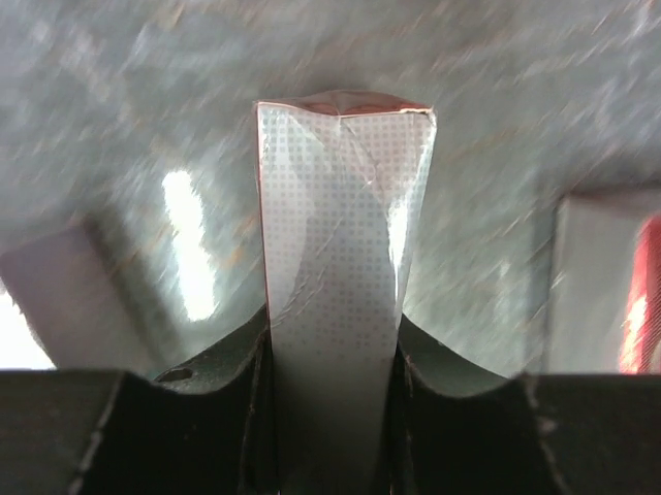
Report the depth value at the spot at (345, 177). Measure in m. 0.080
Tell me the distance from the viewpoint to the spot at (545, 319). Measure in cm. 17.4
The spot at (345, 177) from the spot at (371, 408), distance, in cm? 5.1
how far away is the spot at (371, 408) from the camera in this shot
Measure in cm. 9.0
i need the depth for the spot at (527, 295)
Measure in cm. 16.9
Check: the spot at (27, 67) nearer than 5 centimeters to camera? No.
